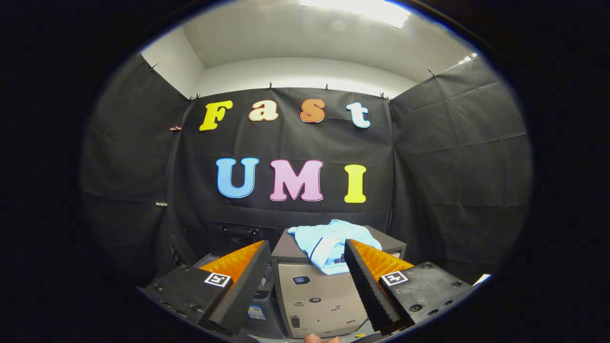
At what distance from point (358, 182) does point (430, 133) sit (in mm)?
674

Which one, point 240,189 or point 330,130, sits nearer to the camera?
point 240,189

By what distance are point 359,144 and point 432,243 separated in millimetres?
973

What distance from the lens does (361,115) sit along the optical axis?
1133 mm

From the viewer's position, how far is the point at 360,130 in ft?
3.69

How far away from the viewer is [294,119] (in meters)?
1.10

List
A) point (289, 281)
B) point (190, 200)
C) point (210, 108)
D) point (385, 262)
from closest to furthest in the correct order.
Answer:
point (385, 262)
point (289, 281)
point (190, 200)
point (210, 108)

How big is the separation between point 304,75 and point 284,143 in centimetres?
92.9

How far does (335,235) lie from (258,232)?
0.38 meters

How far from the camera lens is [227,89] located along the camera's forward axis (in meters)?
1.15

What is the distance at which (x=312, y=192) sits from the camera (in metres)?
1.03

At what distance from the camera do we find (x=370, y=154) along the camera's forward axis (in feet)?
3.61

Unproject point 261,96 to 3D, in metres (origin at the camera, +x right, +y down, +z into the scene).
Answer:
(-0.396, -0.783, 1.099)

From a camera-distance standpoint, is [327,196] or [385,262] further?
[327,196]

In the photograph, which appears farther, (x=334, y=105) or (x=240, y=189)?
(x=334, y=105)

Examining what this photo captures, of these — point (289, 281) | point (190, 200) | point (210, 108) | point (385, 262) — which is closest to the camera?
point (385, 262)

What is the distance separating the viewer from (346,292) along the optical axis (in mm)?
329

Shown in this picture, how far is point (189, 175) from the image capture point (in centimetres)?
94.4

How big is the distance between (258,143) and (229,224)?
66.7 centimetres

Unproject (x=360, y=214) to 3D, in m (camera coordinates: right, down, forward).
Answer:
(0.359, 0.290, 1.034)

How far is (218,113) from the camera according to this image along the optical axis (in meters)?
1.04

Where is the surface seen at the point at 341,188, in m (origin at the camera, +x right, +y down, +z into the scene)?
(0.220, 0.079, 1.047)

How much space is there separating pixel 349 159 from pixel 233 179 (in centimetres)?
82.9
